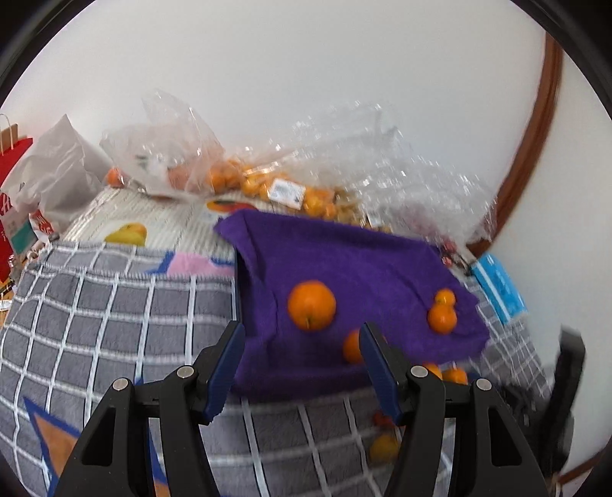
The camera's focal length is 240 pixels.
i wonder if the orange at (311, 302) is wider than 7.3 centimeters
no
